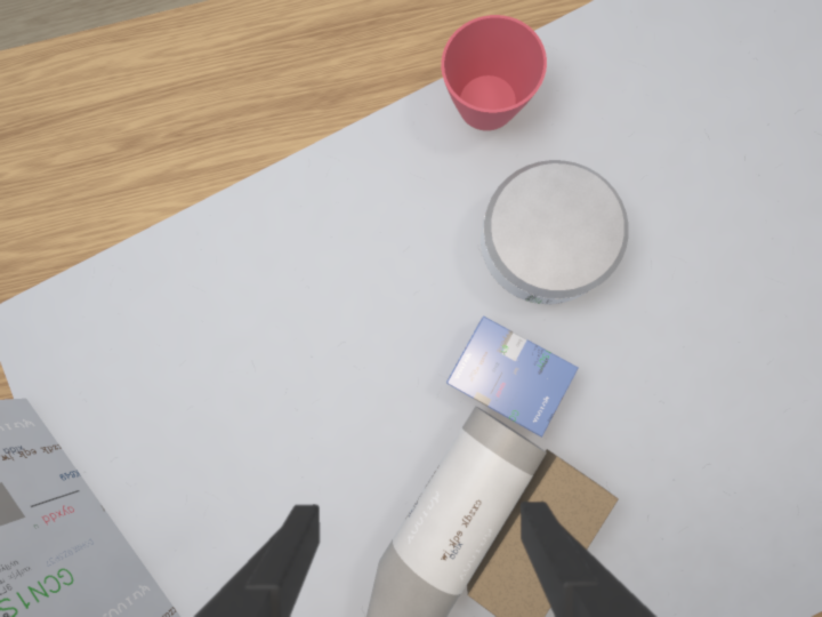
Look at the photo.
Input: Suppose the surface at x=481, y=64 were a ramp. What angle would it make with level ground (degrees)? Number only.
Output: 74
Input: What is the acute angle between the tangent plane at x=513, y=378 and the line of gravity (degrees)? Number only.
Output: 90
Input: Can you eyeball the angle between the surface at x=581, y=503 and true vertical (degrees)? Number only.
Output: 90
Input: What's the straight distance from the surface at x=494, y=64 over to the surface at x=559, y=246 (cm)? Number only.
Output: 13.8
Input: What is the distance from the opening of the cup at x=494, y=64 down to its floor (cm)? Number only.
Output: 4.2
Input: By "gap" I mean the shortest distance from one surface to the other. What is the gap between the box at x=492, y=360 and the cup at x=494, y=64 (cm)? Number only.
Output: 12.1
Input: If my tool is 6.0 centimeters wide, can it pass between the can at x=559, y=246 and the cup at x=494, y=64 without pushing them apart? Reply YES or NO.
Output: NO
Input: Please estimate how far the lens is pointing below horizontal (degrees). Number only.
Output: 82
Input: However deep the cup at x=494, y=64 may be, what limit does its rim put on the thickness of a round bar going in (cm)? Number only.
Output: 5.9
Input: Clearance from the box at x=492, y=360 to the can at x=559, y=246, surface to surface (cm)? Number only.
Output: 2.3
